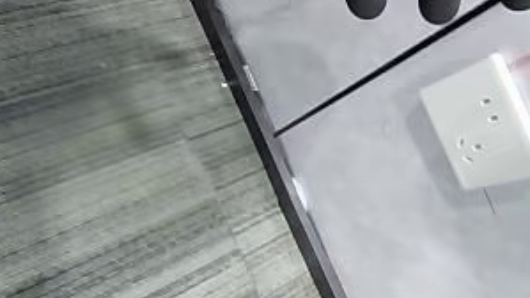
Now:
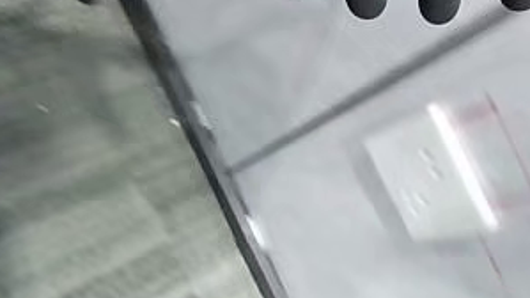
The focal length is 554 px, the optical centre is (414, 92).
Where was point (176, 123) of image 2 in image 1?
[226, 86]
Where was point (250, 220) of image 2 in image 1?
[295, 181]
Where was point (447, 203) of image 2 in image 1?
[501, 149]
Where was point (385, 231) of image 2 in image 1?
[434, 182]
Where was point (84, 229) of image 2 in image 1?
[138, 181]
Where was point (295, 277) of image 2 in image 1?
[337, 236]
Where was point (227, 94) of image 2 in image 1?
[279, 54]
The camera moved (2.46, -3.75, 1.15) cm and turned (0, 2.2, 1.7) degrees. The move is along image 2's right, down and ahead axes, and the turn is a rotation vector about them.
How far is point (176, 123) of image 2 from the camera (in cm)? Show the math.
Match in image 1: (226, 86)
Lens distortion: small
Corrected for the turn = (226, 86) rotated by (0, -2.2, -1.7) degrees = (202, 92)
Parallax in y = 92 − 123 = -31 px
Pixels from centre = 92 − 92 = 0 px
Depth = (focal length × move down − pixels from centre × move ahead) / parallax = (554 × (-3.75) − 0 × 1.15) / (-31) = (-2077.5 − 0) / (-31) = -2077.5 / (-31) = 67.0 cm
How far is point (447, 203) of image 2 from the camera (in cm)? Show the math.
Match in image 1: (501, 149)
Lens distortion: small
Corrected for the turn = (501, 149) rotated by (0, -2.2, -1.7) degrees = (481, 146)
Parallax in y = 146 − 203 = -57 px
Pixels from centre = 146 − 92 = 54 px
Depth = (focal length × move down − pixels from centre × move ahead) / parallax = (554 × (-3.75) − 54 × 1.15) / (-57) = (-2077.5 − 62.1) / (-57) = -2139.6 / (-57) = 37.5 cm
